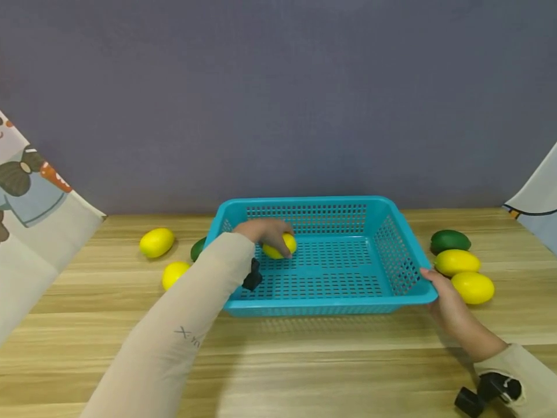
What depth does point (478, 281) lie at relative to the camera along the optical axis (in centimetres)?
43.5

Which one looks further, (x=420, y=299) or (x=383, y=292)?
(x=383, y=292)

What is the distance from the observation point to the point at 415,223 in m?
0.644

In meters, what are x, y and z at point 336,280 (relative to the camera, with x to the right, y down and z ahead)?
(0.109, 0.149, 0.505)

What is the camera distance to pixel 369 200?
55.0cm

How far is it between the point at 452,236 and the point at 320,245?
0.870ft

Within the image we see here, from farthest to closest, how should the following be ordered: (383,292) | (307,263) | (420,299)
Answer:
(307,263)
(383,292)
(420,299)

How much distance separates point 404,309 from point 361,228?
198 mm

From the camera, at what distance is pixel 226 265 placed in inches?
13.92

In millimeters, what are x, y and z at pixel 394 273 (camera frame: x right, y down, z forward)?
(206, 129, 472)

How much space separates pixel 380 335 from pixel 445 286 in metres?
0.139

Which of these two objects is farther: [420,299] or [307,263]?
[307,263]

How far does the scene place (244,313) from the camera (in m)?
0.429

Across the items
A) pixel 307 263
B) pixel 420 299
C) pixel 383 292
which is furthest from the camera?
pixel 307 263

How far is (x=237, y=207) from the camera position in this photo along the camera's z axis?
1.814ft

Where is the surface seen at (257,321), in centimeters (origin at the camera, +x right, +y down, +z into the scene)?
(-3.4, 20.6, 44.8)

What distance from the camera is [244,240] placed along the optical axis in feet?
1.289

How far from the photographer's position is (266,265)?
0.542m

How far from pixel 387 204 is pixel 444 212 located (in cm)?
28.0

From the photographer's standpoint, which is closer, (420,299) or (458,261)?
(420,299)

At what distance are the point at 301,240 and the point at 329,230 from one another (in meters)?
0.067

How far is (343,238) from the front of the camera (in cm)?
58.9

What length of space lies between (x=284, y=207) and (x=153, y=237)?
268 mm
